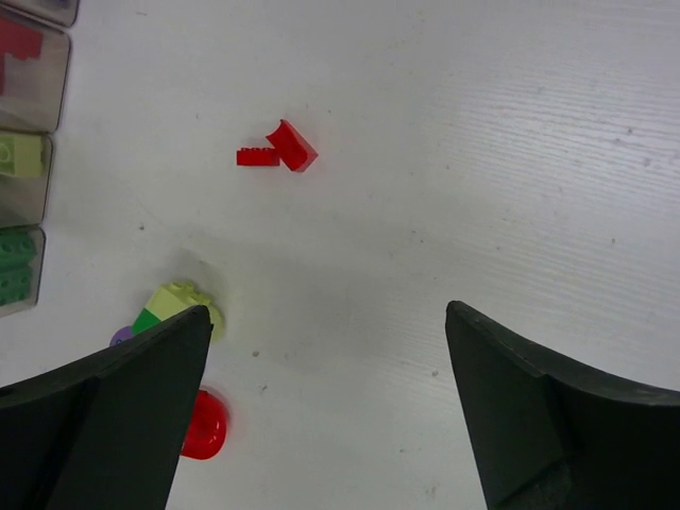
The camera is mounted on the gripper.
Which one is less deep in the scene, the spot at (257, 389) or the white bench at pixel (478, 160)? The white bench at pixel (478, 160)
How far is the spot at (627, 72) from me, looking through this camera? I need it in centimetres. ~21.4 centimetres
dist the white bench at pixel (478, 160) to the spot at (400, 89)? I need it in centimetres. ~6.2 centimetres
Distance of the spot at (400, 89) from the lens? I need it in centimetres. ~24.7 centimetres
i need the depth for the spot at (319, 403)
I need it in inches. ~11.8 inches
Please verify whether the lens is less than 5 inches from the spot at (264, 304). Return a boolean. False
